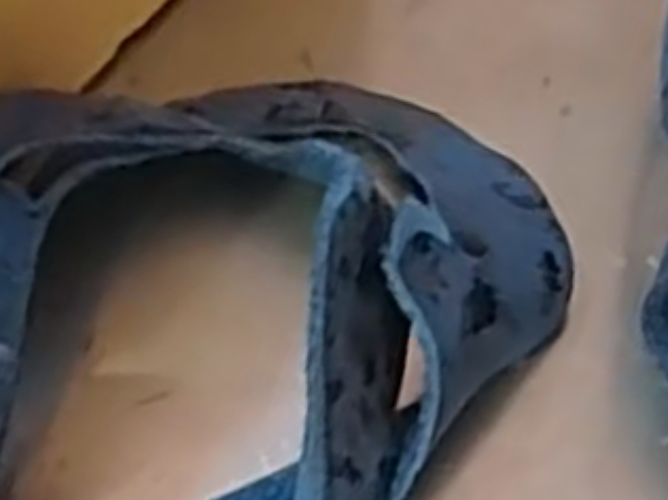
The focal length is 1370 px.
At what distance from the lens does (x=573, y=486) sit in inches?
16.65

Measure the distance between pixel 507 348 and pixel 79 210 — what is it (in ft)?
0.554

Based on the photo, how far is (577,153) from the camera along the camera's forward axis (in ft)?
1.711

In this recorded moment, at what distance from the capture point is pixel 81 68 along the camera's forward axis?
1.791 feet

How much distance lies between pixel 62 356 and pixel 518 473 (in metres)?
0.162

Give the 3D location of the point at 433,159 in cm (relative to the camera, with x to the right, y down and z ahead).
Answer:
(3.6, -3.3, 49.7)

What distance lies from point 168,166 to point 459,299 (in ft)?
0.479

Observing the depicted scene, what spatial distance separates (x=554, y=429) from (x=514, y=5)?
223 millimetres

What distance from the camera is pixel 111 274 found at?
19.49 inches

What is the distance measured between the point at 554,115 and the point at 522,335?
0.129m

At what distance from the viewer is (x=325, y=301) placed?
0.406 meters

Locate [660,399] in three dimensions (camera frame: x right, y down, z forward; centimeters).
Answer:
(10.7, 4.9, 44.3)

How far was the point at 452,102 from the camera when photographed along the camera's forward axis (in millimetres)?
543

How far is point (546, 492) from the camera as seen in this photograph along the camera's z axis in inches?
16.59

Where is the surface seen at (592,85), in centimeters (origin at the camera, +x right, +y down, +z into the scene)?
(10.4, -6.6, 54.7)

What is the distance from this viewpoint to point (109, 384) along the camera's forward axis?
0.469m

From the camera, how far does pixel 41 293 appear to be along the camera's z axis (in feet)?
1.606
